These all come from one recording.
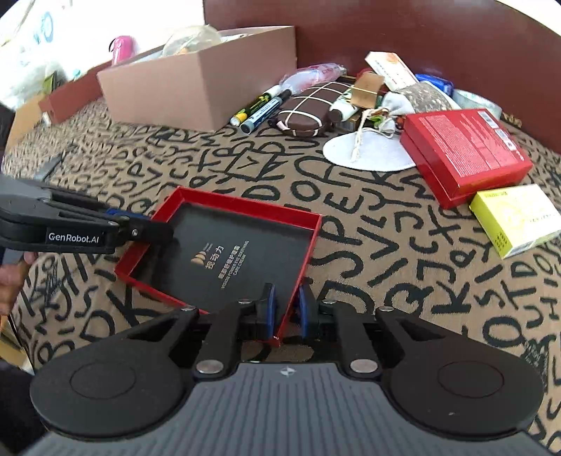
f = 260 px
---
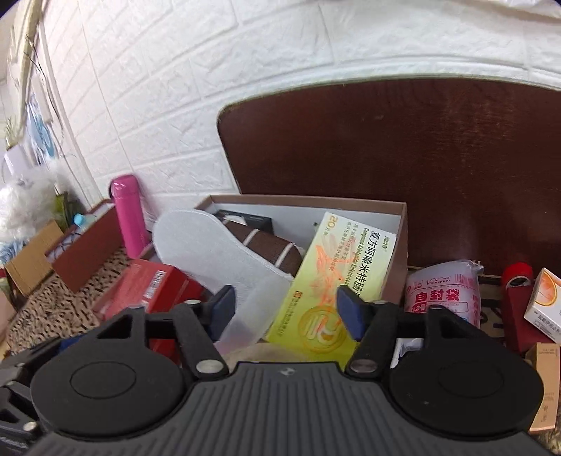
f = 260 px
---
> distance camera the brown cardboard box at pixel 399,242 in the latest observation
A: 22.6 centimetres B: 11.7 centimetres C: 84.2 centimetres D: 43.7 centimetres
A
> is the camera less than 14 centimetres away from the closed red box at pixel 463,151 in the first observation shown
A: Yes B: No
B
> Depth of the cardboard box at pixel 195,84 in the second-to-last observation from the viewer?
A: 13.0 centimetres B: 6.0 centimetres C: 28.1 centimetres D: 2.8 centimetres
C
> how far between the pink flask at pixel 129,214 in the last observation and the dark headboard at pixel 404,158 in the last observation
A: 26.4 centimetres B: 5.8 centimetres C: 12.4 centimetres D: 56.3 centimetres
D
